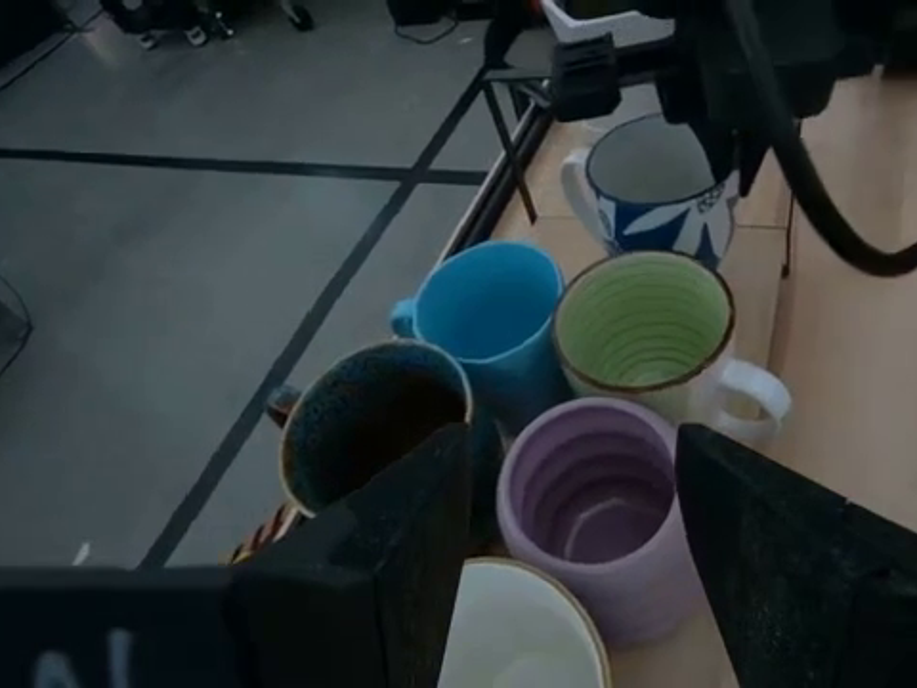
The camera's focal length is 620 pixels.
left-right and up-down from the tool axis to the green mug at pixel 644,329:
Right 5cm, down 5cm
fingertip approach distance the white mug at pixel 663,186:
26cm
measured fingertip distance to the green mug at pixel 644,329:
23cm
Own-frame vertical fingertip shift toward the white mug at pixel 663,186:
Up
